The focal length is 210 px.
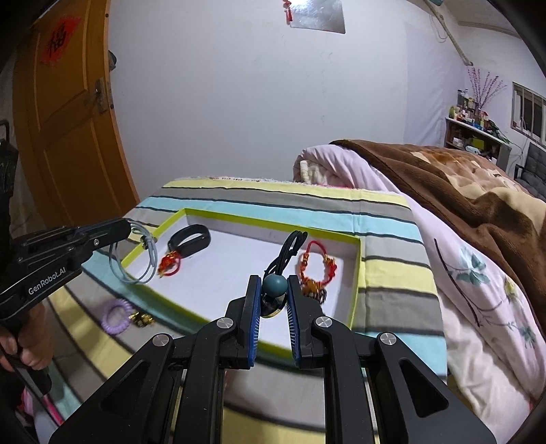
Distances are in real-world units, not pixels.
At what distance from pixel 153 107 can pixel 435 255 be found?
143.6 centimetres

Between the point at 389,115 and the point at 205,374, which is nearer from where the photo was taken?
the point at 205,374

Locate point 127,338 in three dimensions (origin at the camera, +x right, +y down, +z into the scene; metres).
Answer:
(-0.162, 0.123, 0.172)

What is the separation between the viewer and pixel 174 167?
1218 millimetres

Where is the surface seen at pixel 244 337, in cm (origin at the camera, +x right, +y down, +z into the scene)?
(-1.0, 4.0, 7.0)

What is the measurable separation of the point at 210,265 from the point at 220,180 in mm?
277

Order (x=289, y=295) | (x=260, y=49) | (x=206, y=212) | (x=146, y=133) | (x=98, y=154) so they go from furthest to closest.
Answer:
(x=146, y=133), (x=260, y=49), (x=98, y=154), (x=206, y=212), (x=289, y=295)

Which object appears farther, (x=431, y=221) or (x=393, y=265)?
(x=431, y=221)

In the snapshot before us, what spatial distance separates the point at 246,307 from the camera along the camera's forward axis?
8.7 centimetres

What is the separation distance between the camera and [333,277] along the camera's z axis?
229 millimetres

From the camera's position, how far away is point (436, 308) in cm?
17.1

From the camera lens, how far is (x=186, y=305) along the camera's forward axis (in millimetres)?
210

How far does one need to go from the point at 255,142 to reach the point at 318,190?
973mm

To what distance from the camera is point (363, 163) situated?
1.731 ft

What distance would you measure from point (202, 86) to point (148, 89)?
0.34 m

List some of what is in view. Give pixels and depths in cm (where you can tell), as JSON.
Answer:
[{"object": "small red knot charm", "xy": [170, 264], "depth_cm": 25.6}, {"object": "black band", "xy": [189, 239]}, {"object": "red beaded bracelet", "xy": [317, 270]}, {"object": "black cord", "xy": [274, 285]}, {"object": "purple coil hair tie", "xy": [118, 316]}, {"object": "gold trinket", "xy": [143, 319], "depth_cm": 18.5}]

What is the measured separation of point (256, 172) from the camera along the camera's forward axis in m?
1.36

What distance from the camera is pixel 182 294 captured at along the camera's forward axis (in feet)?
0.73
